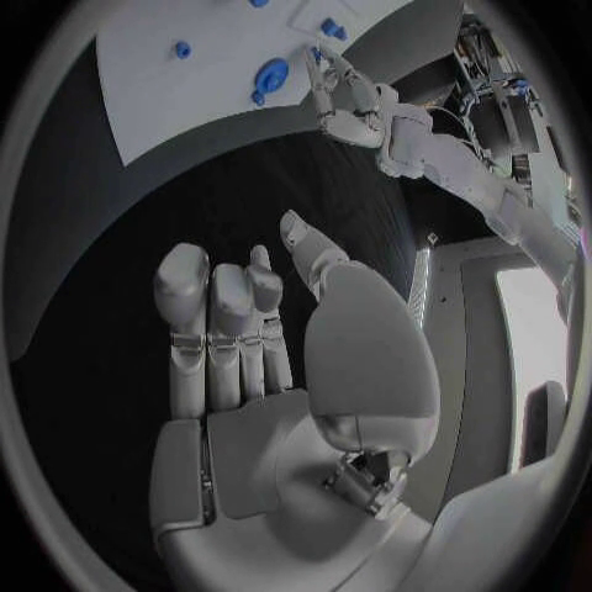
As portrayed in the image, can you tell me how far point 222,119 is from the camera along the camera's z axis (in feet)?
0.728

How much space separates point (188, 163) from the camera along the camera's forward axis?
0.871 feet

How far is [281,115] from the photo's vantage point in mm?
334

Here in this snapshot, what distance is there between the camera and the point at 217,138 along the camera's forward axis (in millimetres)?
267

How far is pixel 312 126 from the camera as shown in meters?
0.506

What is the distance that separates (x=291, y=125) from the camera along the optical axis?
417mm

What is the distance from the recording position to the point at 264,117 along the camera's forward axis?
30.3 centimetres
